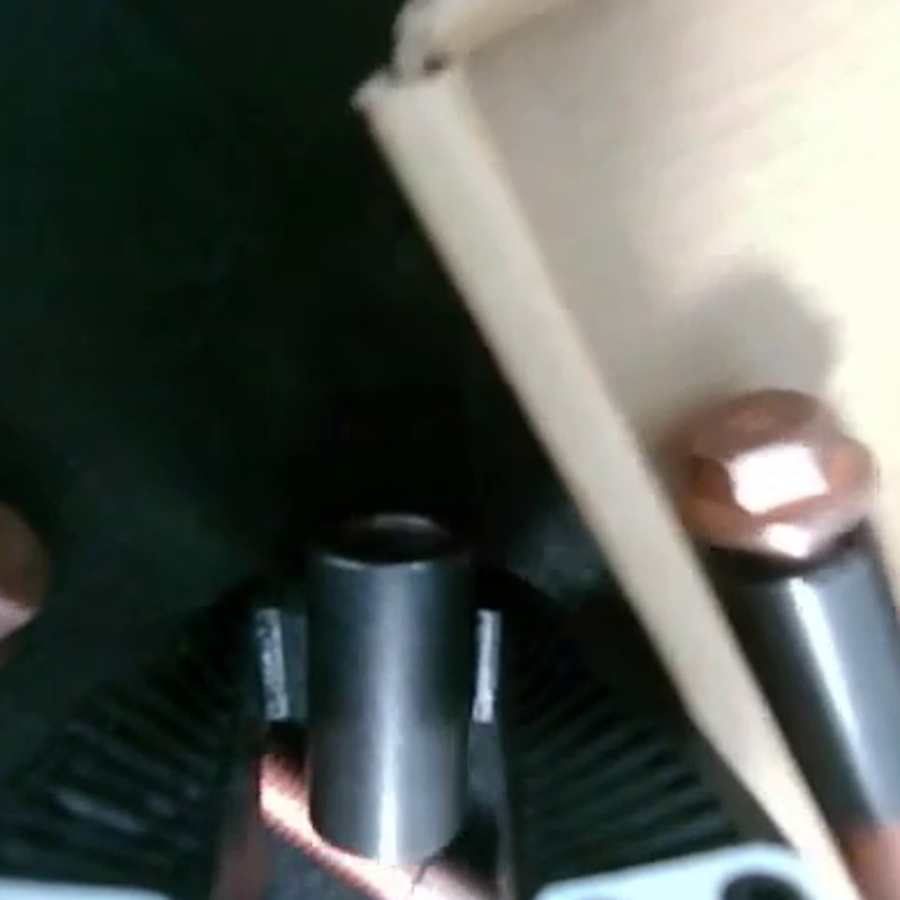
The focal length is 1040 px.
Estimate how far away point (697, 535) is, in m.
0.133
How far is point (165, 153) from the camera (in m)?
0.125
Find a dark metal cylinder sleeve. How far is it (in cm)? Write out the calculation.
Location: (389, 572)
Endpoints: (392, 514), (392, 861)
Size in the image = 861 - 514 = 347 px
Real size ≈ 3.9 cm
Depth = focal length * real size / size in the image = 1040 * 3.9 / 347 = 11.7 cm
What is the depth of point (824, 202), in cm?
12.7
